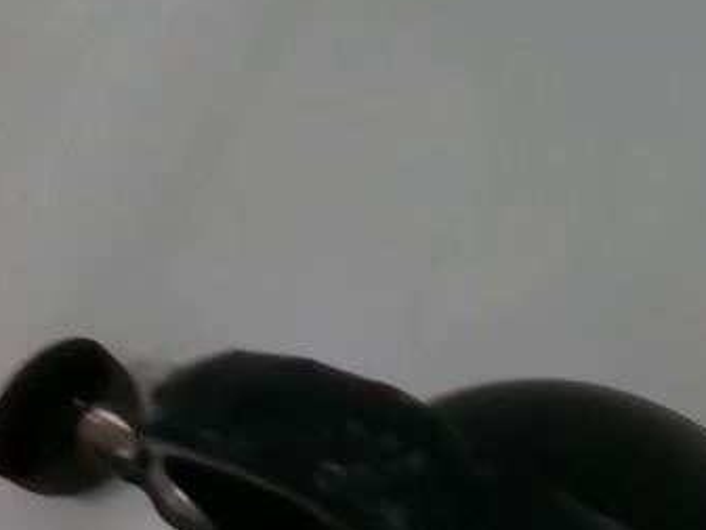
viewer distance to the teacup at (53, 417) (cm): 44.7
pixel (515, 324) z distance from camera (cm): 39.8
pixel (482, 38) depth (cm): 48.2
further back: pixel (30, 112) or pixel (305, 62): pixel (30, 112)
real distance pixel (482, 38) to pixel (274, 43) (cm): 10.8
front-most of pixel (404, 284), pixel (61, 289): pixel (404, 284)
